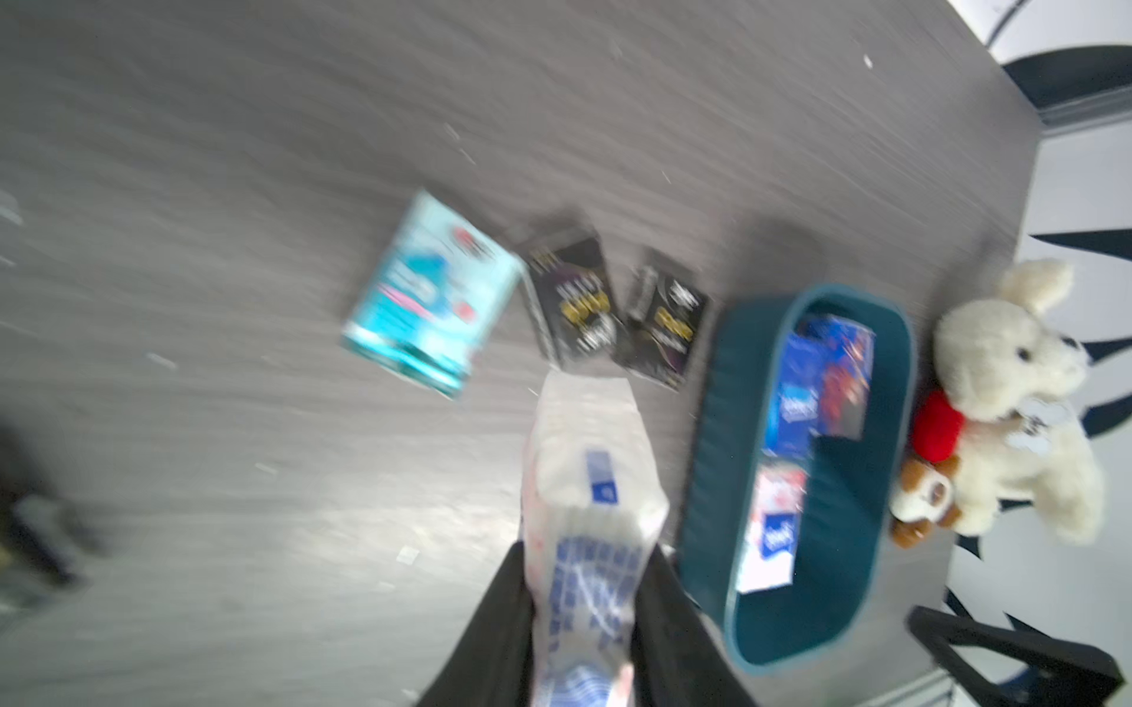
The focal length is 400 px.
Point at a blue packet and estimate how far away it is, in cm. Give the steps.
Pixel: (438, 293)
Opposite edges: (394, 372), (474, 227)
Apparent span = √((474 - 394)² + (372 - 227)²) = 166 px
Real span ≈ 7.2 cm
Distance = focal length × real span / apparent span = 400 × 7.2 / 166 = 17.3 cm
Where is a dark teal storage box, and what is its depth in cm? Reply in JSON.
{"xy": [780, 622], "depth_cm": 28.7}
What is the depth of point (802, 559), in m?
0.339
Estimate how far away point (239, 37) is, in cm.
16.2
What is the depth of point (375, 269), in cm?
19.3
